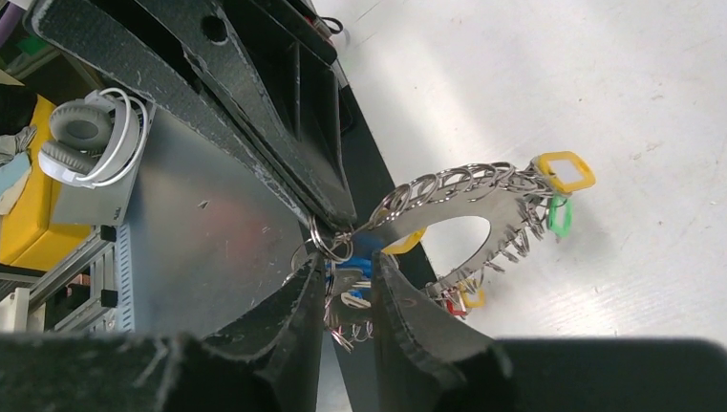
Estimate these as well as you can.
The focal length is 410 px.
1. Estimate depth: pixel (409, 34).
491 mm
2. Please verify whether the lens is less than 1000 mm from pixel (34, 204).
No
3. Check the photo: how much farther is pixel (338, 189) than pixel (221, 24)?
22 mm
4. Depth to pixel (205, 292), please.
546 mm
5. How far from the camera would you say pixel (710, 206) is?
295 mm
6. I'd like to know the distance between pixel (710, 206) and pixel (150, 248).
684 mm
